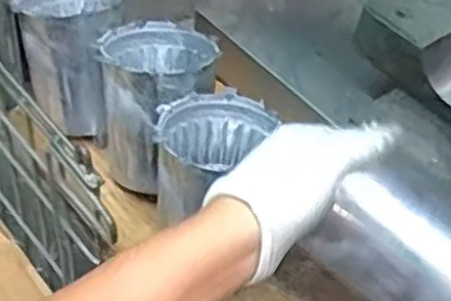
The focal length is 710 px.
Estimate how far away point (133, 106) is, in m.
0.546
